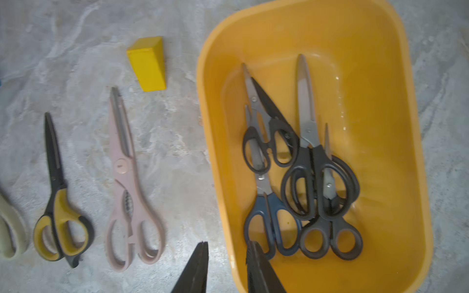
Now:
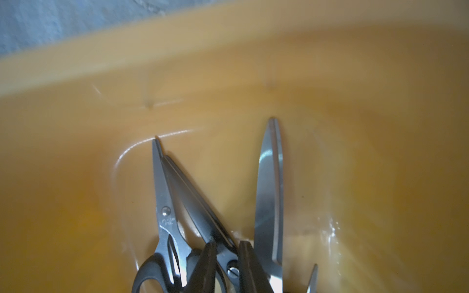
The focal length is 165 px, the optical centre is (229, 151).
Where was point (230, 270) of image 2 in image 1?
[291, 133]
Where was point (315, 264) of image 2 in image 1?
[335, 132]
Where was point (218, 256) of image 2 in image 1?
[283, 126]
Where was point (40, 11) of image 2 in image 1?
[196, 15]
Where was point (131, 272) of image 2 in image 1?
[231, 146]
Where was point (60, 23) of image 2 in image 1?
[205, 19]
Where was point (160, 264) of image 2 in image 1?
[252, 133]
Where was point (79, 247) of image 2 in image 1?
[218, 114]
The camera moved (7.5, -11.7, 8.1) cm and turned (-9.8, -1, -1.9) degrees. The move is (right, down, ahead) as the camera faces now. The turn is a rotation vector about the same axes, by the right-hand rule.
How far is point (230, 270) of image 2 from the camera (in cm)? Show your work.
Match in image 1: (291, 133)
Lens distortion: small, but non-square pixels can throw off triangulation
Depth by eye ≈ 10.1 cm
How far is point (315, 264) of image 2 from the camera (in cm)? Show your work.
Match in image 1: (335, 132)
Lens distortion: small, but non-square pixels can throw off triangulation
Depth by eye ≈ 10.5 cm
